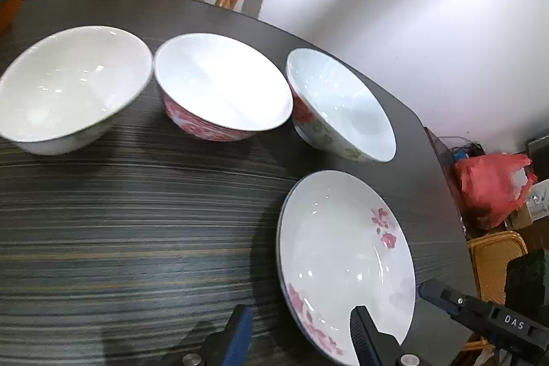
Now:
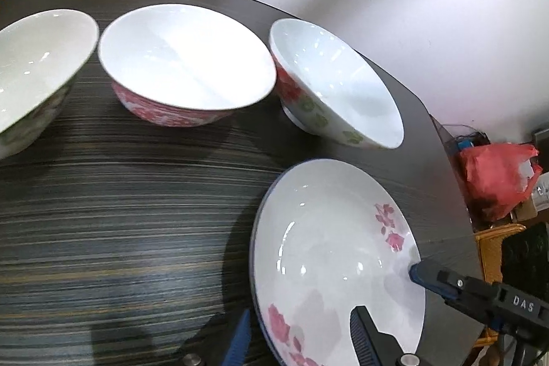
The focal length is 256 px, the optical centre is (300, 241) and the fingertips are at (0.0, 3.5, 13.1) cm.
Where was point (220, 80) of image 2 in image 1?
[246, 102]
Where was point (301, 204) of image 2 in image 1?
[313, 209]
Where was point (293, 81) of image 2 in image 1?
[306, 107]
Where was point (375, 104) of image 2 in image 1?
[372, 124]
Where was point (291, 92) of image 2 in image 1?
[304, 116]
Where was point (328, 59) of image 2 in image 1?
[333, 85]
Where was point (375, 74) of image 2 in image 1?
[372, 95]
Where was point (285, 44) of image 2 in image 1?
[298, 73]
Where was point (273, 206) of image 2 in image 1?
[290, 209]
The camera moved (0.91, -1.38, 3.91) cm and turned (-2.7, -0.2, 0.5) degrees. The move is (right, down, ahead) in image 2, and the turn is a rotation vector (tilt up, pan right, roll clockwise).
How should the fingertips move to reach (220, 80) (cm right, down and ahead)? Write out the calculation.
In image 1: (246, 102)
Lens distortion: too large to triangulate
Depth by eye ≈ 14.3 cm
Right of the camera ≈ -5.4 cm
Down from the camera ≈ -11.0 cm
Offset = (right, down, depth) − fingertips = (-5.4, -11.0, 14.3) − (0.0, 3.5, 13.1) = (-5.4, -14.5, 1.2) cm
If I closed now, would that point be between the fingertips? no
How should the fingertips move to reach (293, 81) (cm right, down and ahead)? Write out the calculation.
In image 1: (306, 107)
Lens distortion: too large to triangulate
Depth by eye ≈ 13.9 cm
Right of the camera ≈ -0.4 cm
Down from the camera ≈ -10.1 cm
Offset = (right, down, depth) − fingertips = (-0.4, -10.1, 13.9) − (0.0, 3.5, 13.1) = (-0.4, -13.6, 0.8) cm
If I closed now, would that point be between the fingertips? no
